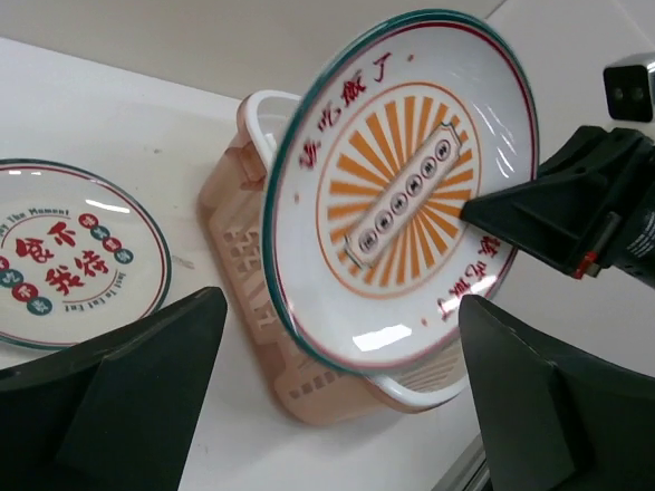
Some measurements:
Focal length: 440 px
Gripper needs to go left or right to reach the red-character plate at [85, 262]? Tell me briefly.

Should be left.

How far forward is the red-character plate at [85, 262], measured from the fingertips along where the gripper points? [cm] Tell me briefly.

Roughly 17.5 cm.

